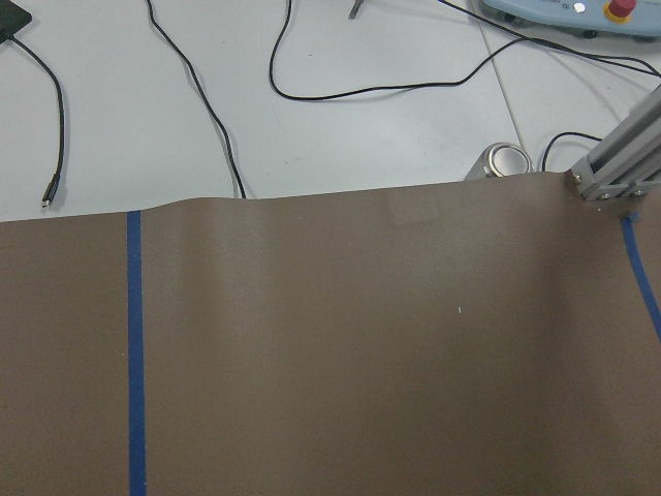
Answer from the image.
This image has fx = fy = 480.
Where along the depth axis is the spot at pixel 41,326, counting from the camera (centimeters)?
33.2

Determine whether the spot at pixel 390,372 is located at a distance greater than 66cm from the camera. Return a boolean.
false

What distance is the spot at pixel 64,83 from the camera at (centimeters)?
52.9

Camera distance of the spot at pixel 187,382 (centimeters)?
32.9

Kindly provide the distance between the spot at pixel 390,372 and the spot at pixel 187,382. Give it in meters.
0.143

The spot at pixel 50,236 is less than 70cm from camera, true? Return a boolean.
true

